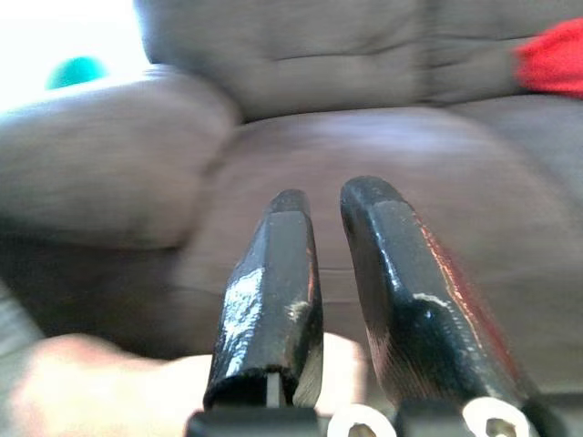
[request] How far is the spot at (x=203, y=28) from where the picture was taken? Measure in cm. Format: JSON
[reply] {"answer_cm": 80.8}
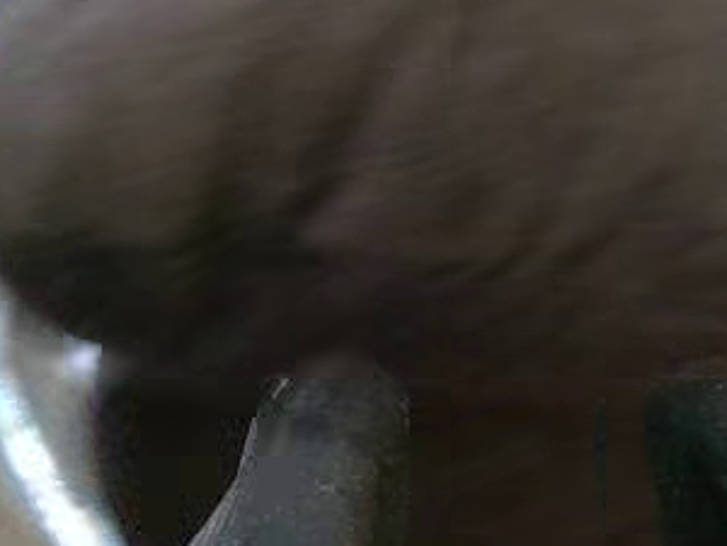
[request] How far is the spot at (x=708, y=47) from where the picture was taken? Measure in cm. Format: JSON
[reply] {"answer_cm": 17.6}
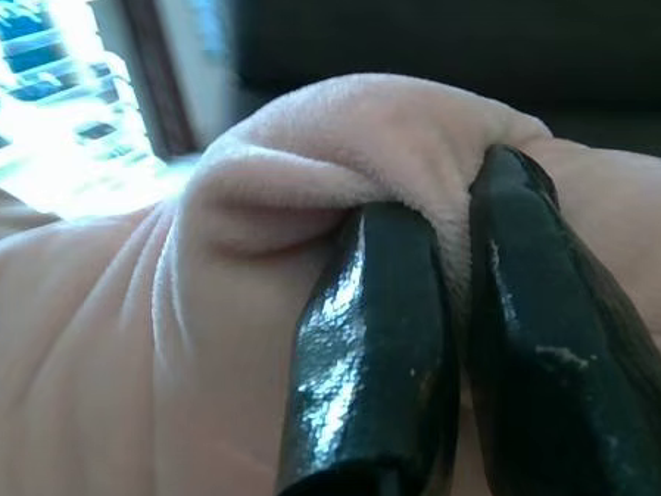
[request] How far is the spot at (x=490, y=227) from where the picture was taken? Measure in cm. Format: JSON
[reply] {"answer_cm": 6.7}
